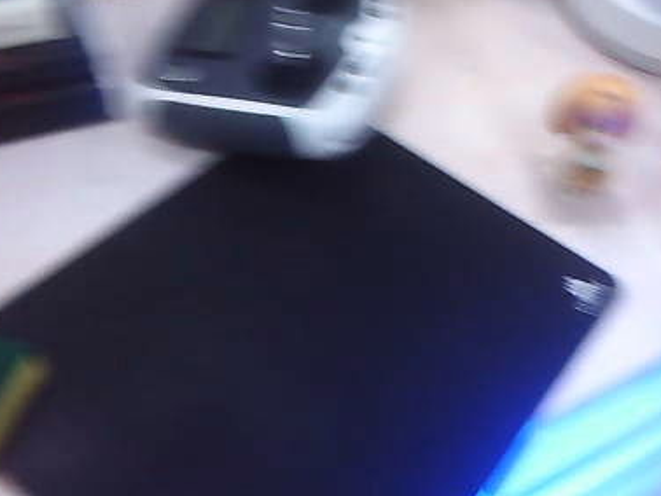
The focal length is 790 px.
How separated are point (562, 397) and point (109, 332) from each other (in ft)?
0.838

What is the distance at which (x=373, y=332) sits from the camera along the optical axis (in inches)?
18.17

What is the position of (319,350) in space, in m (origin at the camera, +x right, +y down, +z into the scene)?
(-0.006, 0.058, 0.453)

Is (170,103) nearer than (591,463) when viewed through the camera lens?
Yes

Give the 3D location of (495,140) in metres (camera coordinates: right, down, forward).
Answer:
(0.122, -0.080, 0.577)

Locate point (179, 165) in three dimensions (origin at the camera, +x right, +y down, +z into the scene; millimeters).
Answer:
(-97, -54, 536)

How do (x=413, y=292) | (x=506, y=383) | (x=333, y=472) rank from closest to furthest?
(x=333, y=472) < (x=506, y=383) < (x=413, y=292)

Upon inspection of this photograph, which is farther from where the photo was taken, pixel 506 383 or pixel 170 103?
pixel 170 103

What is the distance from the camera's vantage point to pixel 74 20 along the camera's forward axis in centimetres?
54.2

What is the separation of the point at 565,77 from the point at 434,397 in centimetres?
32.2

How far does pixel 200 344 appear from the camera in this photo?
1.477ft

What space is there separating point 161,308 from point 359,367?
0.116m

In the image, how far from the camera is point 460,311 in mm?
475

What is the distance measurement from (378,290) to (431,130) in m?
0.156

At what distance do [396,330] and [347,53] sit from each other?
0.626 ft

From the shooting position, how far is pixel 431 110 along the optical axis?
591 millimetres

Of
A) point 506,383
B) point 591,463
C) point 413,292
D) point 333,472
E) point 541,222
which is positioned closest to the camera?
point 333,472

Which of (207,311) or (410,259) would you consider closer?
(207,311)

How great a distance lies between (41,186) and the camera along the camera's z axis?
51.7cm

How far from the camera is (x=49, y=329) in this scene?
0.452 m

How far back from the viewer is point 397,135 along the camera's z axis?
57.1cm

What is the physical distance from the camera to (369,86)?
0.519 metres

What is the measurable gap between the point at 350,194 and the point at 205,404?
0.564 ft
